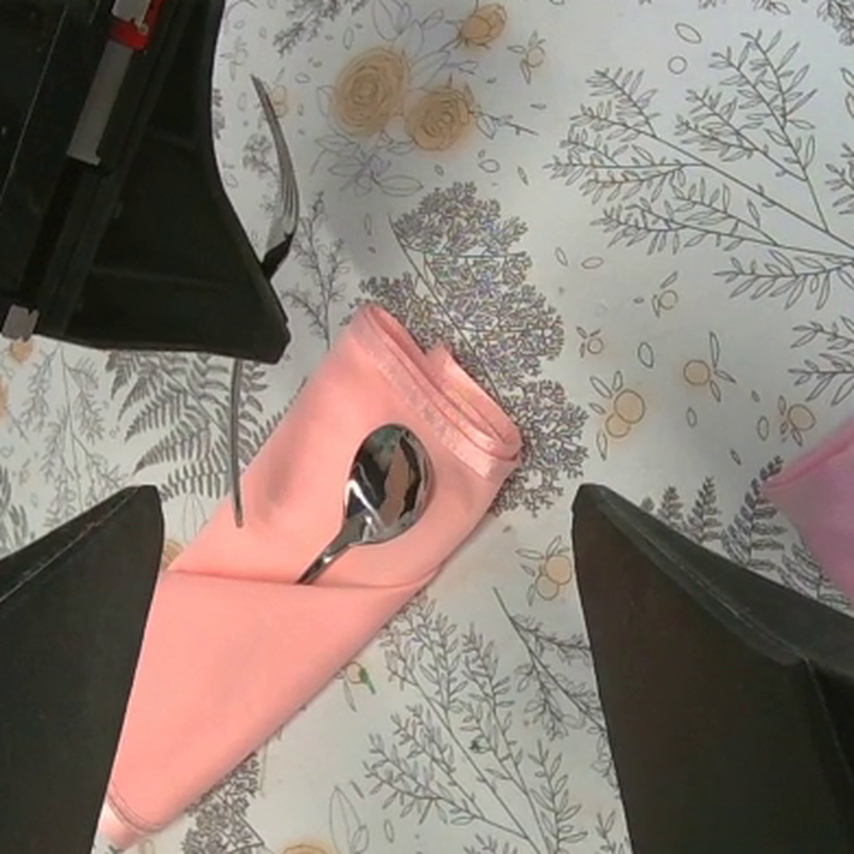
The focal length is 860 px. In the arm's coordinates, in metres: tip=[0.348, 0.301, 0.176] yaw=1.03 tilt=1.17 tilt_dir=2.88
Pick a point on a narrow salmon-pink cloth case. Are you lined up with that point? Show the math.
Narrow salmon-pink cloth case: pixel (243, 647)
Going straight down, the gripper lands at: (636, 541)
Error right in the image ≈ -0.151 m
Error up in the image ≈ -0.038 m
Image right, in the arm's axes = (cos(yaw), sin(yaw)) = (cos(1.03), sin(1.03)) = (0.515, 0.857)
Image up, in the arm's axes = (-sin(yaw), cos(yaw)) = (-0.857, 0.515)
Move = error right × image right + error up × image up = -0.151 × (0.515, 0.857) + (-0.038) × (-0.857, 0.515) = (-0.045, -0.149) m
Goal = tip + move = (0.348, 0.301) + (-0.045, -0.149) = (0.303, 0.152) m
Distance to move = √((-0.045)² + (-0.149)²) = 0.156 m
Lined up (within 0.02 m)? 0.156 ≥ 0.02, so no
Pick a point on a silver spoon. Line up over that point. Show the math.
Silver spoon: pixel (387, 483)
Going straight down, the gripper lands at: (636, 541)
Error right in the image ≈ -0.083 m
Error up in the image ≈ 0.022 m
Image right, in the arm's axes = (cos(yaw), sin(yaw)) = (cos(1.03), sin(1.03)) = (0.515, 0.857)
Image up, in the arm's axes = (-sin(yaw), cos(yaw)) = (-0.857, 0.515)
Move = error right × image right + error up × image up = -0.083 × (0.515, 0.857) + 0.022 × (-0.857, 0.515) = (-0.062, -0.060) m
Goal = tip + move = (0.348, 0.301) + (-0.062, -0.060) = (0.286, 0.241) m
Distance to move = √((-0.062)² + (-0.060)²) = 0.086 m
Lined up before the move (within 0.02 m)? 0.086 ≥ 0.02, so no
